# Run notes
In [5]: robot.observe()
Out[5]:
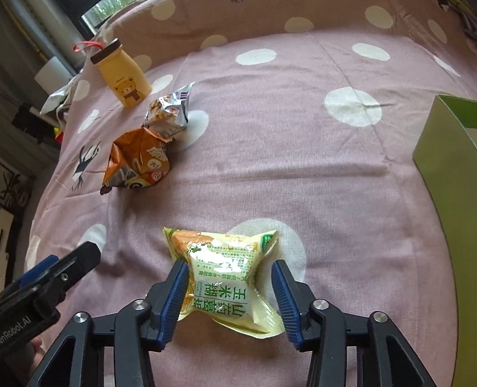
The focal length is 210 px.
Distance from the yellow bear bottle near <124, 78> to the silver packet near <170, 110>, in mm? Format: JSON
{"answer_mm": 188}
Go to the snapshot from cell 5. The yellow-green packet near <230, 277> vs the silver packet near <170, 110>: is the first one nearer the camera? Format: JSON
{"answer": true}
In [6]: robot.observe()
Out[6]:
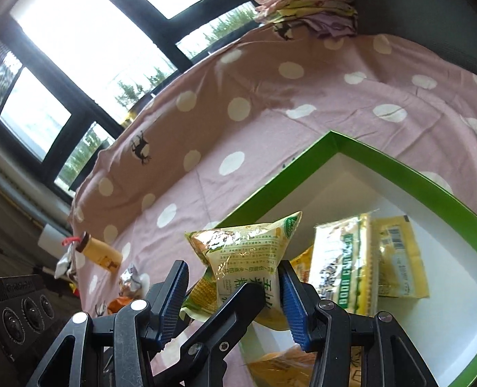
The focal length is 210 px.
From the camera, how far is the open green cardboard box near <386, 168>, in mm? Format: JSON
{"answer_mm": 167}
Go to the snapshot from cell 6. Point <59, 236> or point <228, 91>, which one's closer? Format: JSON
{"answer": "point <228, 91>"}
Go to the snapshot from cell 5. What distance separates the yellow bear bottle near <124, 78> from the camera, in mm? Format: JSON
{"answer_mm": 288}
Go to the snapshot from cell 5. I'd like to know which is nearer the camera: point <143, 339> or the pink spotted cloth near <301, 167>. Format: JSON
{"answer": "point <143, 339>"}
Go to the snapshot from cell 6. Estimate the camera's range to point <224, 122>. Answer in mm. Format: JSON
{"answer_mm": 555}
